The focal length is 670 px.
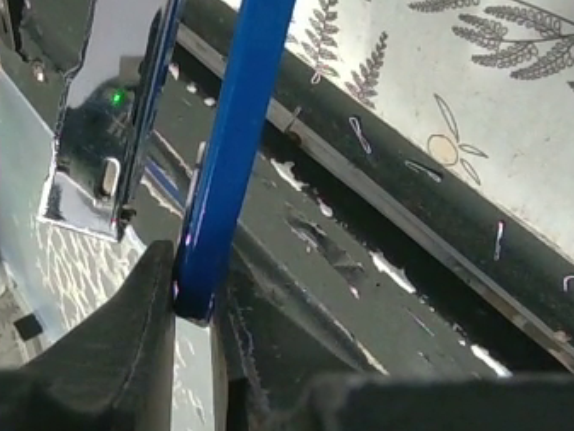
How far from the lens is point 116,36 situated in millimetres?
122

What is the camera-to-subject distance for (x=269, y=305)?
0.103 meters

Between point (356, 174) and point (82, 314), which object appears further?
point (82, 314)

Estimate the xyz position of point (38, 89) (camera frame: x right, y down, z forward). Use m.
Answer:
(-0.147, -0.074, 0.376)

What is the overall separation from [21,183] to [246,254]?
0.331m

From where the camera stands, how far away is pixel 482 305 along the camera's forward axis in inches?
7.35

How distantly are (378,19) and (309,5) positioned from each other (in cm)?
2.4

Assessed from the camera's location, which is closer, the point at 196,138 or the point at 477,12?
the point at 477,12

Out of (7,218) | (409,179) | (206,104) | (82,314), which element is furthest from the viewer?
(7,218)

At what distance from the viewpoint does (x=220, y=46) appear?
224 millimetres

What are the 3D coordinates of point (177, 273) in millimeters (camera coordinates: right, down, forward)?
(-20, 11, 124)

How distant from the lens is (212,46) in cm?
22.9

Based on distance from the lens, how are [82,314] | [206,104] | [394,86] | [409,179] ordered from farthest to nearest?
[82,314], [206,104], [409,179], [394,86]

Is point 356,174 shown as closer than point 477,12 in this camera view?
No

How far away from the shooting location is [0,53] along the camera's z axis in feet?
1.362

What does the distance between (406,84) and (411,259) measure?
5.6 cm

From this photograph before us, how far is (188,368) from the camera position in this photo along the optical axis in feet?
1.210

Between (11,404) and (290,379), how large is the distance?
41 millimetres

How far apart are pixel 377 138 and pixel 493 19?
64 mm

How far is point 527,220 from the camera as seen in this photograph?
0.152 metres

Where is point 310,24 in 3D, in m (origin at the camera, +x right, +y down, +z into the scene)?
(0.006, -0.051, 0.178)

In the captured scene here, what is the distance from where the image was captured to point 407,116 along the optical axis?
165 mm

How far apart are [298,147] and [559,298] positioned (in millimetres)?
87
